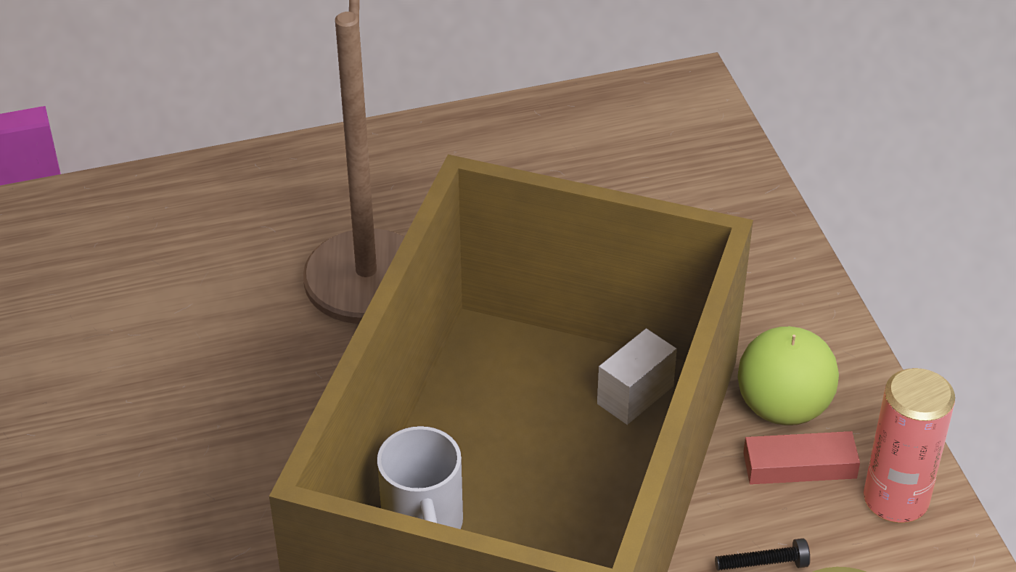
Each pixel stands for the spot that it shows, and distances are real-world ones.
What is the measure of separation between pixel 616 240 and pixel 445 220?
5.59 inches

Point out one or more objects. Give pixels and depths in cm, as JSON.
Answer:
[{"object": "mug", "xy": [419, 469], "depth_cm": 153.8}, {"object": "bolt", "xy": [767, 557], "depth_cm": 149.4}]

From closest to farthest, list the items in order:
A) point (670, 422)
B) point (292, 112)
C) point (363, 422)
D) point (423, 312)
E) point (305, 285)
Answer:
point (670, 422), point (363, 422), point (423, 312), point (305, 285), point (292, 112)

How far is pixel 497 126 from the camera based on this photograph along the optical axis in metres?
1.879

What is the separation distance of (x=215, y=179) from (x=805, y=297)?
56.8cm

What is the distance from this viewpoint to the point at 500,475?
1567 millimetres

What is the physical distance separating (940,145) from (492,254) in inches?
62.15

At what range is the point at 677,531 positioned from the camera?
1507mm

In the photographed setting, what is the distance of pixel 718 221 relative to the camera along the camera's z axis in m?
1.536

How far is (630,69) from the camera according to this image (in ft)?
6.371

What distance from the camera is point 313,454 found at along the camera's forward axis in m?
1.371

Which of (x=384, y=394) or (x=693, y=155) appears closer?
(x=384, y=394)

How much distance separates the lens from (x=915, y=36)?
3238 mm

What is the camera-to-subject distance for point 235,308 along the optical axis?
1705 millimetres

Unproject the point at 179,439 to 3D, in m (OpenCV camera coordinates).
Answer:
(-0.275, 0.128, 1.599)

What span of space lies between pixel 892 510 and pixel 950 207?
1.497 m

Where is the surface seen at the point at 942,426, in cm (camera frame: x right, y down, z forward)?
(33.0, 10.7, 145.4)

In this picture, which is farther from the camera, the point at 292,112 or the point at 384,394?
the point at 292,112
